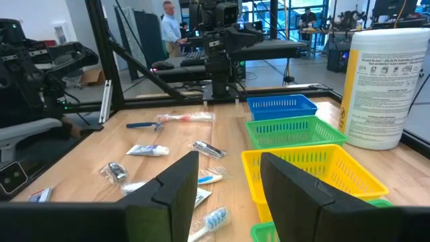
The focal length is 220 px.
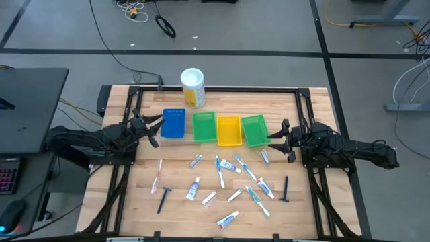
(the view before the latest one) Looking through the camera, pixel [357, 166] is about 11.2 inches away.
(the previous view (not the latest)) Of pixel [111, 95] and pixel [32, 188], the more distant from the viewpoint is pixel [111, 95].
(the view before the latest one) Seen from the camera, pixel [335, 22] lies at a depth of 175.7 inches.
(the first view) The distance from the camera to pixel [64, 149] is 20.5 inches.
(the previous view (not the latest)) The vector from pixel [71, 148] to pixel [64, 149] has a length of 1.0 inches.
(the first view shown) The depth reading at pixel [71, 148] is 20.2 inches.
